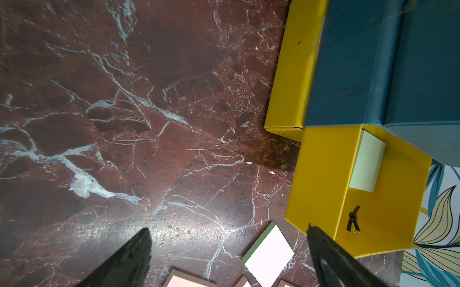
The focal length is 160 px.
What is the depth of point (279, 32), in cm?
26.9
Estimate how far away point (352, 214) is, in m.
0.21
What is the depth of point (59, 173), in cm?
15.9
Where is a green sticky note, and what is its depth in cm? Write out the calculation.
Location: (371, 146)
Edge pixels: (361, 190), (373, 136)
Span in the image = √((373 − 361)² + (190 − 136)²) = 55 px
Physical span ≈ 7.7 cm
Depth = focal length × physical span / span in the image = 160 × 7.7 / 55 = 22.4 cm
